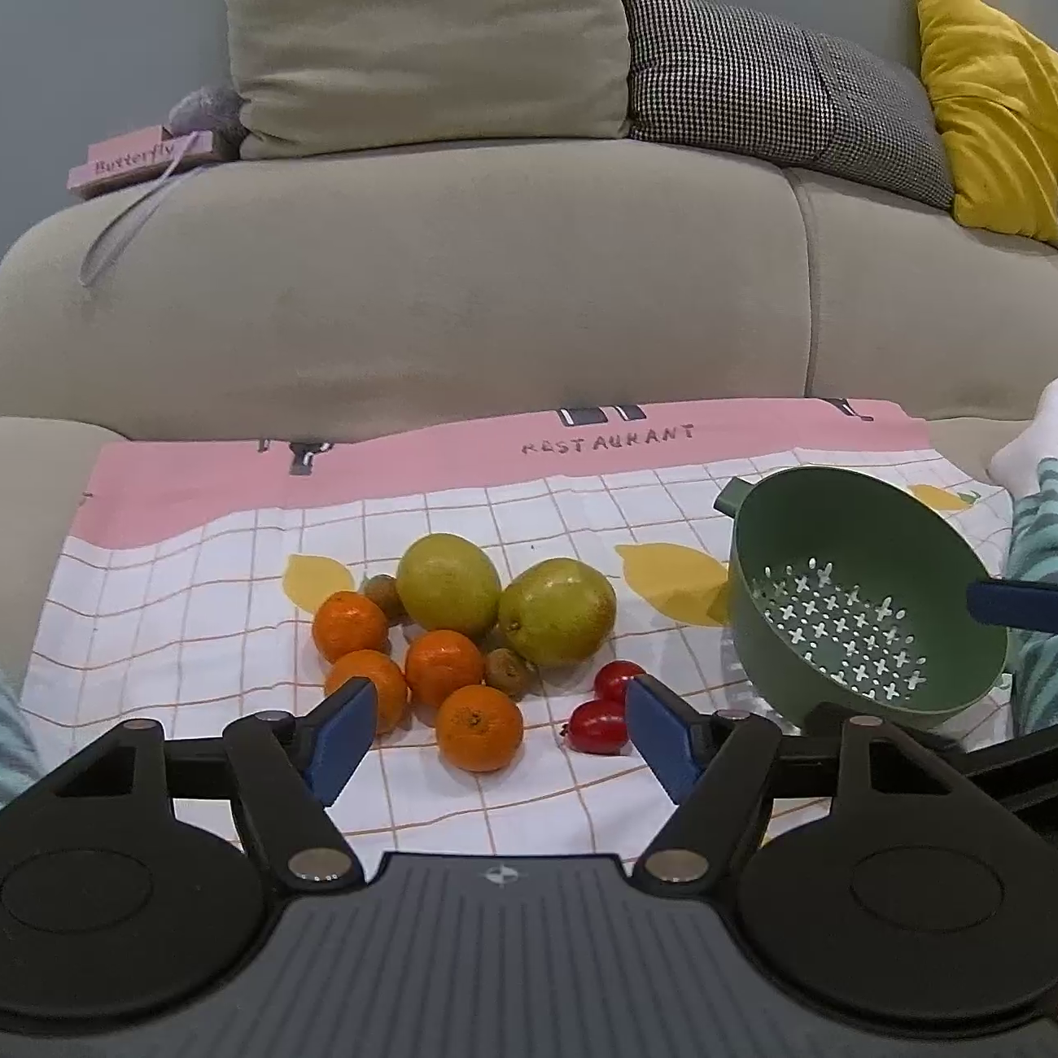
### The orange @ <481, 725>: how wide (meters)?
about 0.044 meters

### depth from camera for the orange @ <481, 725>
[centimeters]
about 28.6 centimeters

